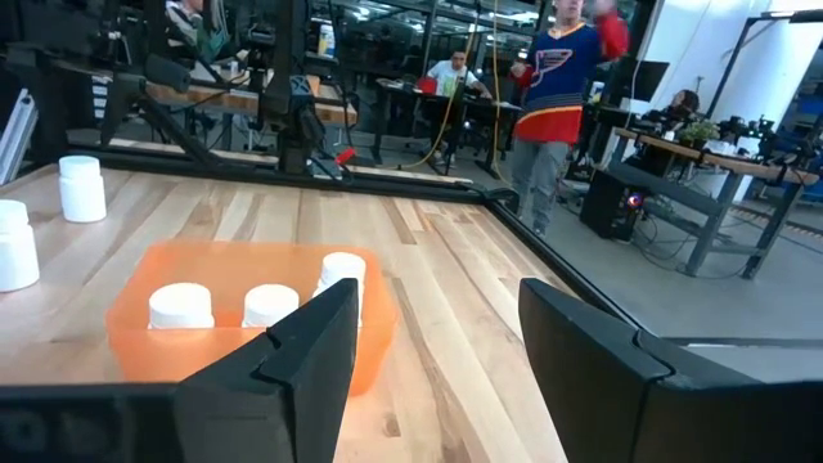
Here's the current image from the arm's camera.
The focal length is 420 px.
left or right to line up w/ the bottle at [21, 230]?
Left
How far must the jaws travel forward to reach the level of the bottle at [21, 230] in inches? Don't use digits.
Nine inches
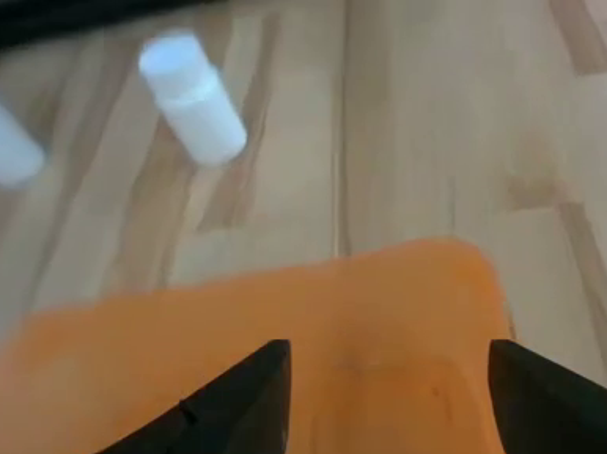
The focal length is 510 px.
left or right to line up w/ the bottle at [178, 71]?
Left
How far must the jaws travel forward to reach the level of the bottle at [178, 71] in inches? Don't use digits.
Eight inches
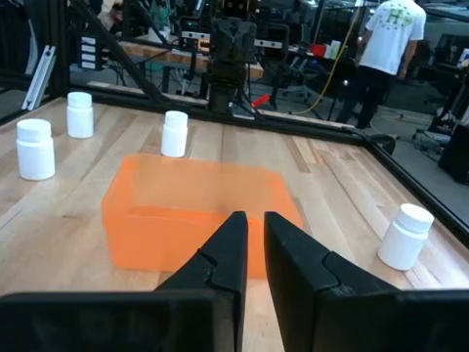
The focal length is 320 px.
left or right to line up w/ the orange plastic basket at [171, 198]?
Left
How far must the jaws travel forward to reach the level of the bottle at [34, 141] in inches? Don't use digits.
Eleven inches
